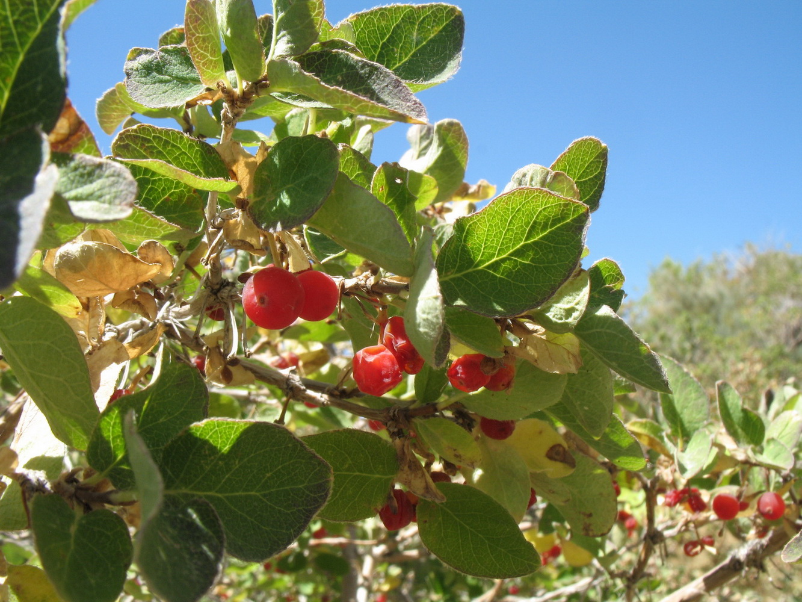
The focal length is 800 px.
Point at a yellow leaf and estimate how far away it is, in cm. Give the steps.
Location: (99, 269)
Endpoints: (53, 265), (157, 273)
Size in pixels = sqrt((157 - 53)^2 + (273 - 265)^2) = 104 px
True size ≈ 1.4 cm
Depth = focal length * true size / size in pixels = 800 * 1.4 / 104 = 10.8 cm
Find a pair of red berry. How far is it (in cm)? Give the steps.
Location: (289, 297)
Endpoints: (242, 300), (339, 294)
Size in pixels = sqrt((339 - 242)^2 + (300 - 294)^2) = 97 px
True size ≈ 1.3 cm
Depth = focal length * true size / size in pixels = 800 * 1.3 / 97 = 10.7 cm
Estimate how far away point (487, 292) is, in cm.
10.2
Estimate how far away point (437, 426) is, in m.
0.118
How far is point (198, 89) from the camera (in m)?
0.112
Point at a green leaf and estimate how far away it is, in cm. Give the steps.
Location: (248, 481)
Endpoints: (169, 443), (315, 514)
Size in pixels = sqrt((315 - 169)^2 + (514 - 443)^2) = 162 px
True size ≈ 1.9 cm
Depth = focal length * true size / size in pixels = 800 * 1.9 / 162 = 9.4 cm
